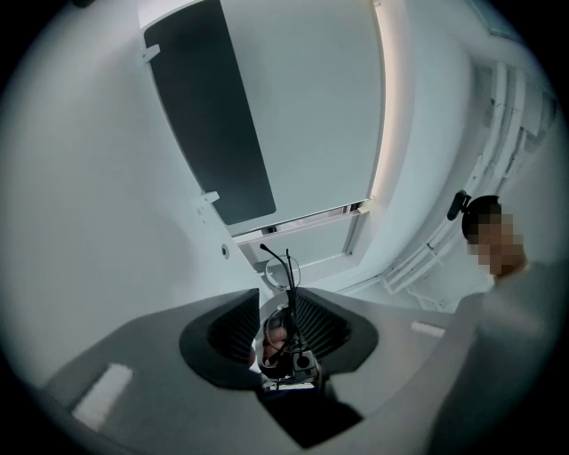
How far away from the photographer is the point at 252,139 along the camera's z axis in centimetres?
36.3

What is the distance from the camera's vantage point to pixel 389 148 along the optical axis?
1.938 feet

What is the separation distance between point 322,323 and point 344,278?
181.0 centimetres

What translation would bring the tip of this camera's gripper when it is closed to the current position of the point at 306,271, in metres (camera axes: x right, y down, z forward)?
(0.249, 0.455, 1.314)

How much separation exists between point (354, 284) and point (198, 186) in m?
2.680

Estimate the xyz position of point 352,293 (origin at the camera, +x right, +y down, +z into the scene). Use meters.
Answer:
(1.244, 1.223, 2.093)

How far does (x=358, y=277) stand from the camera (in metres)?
1.757

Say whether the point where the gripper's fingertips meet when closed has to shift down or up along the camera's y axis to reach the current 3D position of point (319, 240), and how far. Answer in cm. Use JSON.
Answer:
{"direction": "down", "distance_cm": 7.5}

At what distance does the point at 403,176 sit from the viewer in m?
0.600

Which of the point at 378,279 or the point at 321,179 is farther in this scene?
the point at 378,279

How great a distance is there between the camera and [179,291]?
24.3 cm

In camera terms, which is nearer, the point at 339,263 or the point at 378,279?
the point at 339,263

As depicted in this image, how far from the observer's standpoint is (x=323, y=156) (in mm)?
610

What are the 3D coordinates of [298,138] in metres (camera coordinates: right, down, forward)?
(0.067, -0.387, 0.529)

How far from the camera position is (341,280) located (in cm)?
161.3

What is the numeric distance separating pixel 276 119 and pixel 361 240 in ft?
3.906

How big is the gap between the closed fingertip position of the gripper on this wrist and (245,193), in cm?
43.9

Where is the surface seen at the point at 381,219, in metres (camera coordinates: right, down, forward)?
(0.723, -0.042, 0.851)

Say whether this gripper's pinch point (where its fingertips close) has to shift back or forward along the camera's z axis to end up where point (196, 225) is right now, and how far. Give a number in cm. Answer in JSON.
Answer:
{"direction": "forward", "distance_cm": 27.6}

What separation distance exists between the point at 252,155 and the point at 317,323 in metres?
0.449

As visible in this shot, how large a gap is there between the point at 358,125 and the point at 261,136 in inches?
18.74

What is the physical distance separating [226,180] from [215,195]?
7.1 cm

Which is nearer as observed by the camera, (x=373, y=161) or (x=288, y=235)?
(x=373, y=161)

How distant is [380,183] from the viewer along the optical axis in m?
0.766

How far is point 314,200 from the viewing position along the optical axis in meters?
0.794

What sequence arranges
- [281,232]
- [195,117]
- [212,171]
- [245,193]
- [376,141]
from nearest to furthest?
[195,117] < [212,171] < [245,193] < [376,141] < [281,232]

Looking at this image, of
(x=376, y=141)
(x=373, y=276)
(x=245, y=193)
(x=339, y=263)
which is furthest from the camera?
(x=373, y=276)
